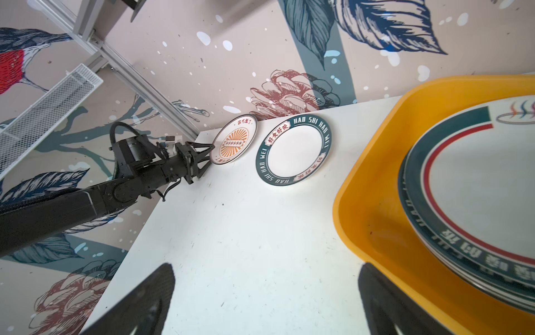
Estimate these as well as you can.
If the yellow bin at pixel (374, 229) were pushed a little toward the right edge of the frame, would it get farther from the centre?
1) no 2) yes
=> 2)
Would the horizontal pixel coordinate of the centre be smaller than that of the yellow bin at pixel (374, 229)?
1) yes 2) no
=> 1)
